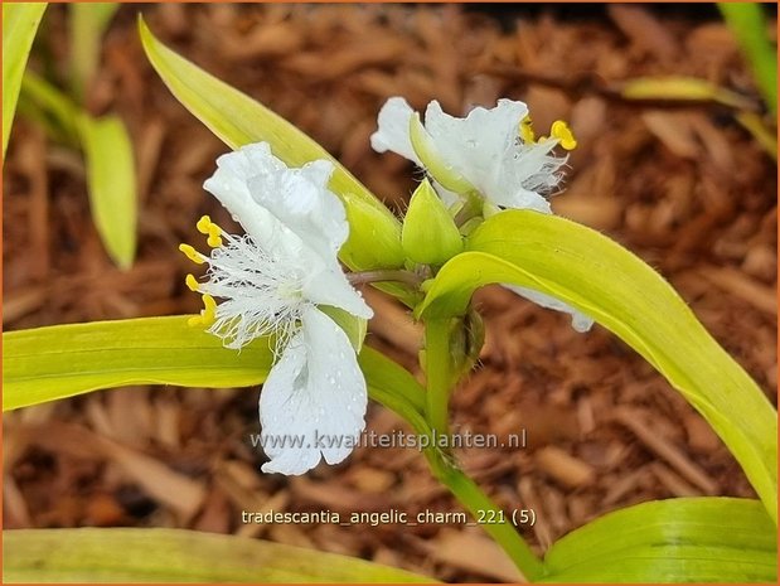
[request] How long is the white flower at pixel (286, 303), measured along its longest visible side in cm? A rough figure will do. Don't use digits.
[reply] Four centimetres
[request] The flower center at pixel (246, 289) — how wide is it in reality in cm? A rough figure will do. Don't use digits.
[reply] Two centimetres
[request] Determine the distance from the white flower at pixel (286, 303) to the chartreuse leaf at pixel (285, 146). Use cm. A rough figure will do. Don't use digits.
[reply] Three centimetres
